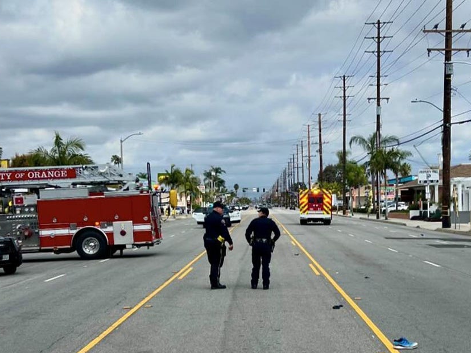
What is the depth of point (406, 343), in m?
8.883
